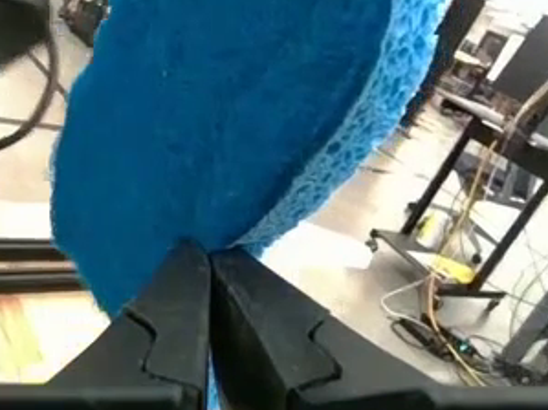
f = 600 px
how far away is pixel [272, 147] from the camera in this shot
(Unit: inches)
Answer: 3.8 in
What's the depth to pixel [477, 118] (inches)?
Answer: 137.9 in
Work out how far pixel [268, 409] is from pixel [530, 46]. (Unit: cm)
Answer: 369.0 cm
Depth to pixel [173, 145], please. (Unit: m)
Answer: 0.109 m
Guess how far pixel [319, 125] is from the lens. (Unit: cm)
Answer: 9.3 cm
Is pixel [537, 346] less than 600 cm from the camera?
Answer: yes
